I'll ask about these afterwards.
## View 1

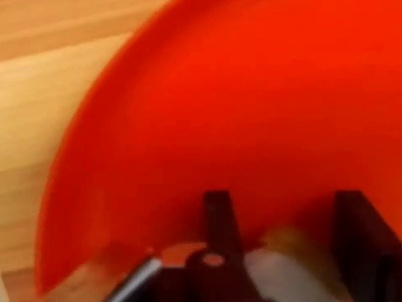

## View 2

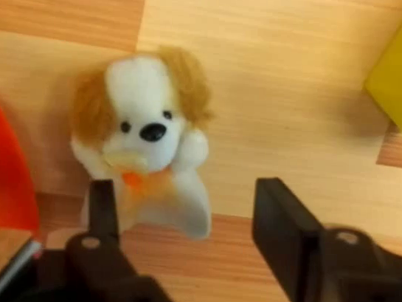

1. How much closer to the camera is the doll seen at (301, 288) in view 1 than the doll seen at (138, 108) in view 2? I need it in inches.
1.0
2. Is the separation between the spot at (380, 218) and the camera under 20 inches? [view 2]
yep
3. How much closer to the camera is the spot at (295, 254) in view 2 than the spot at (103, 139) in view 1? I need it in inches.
0.9
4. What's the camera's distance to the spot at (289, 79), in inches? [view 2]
8.8
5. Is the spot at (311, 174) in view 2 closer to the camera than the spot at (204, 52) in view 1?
nope
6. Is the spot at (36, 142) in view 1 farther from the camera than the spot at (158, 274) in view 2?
nope
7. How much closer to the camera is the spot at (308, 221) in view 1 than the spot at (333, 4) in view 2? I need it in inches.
1.6
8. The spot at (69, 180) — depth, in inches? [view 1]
6.5
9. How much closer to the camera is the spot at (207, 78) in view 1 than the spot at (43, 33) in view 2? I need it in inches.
1.0
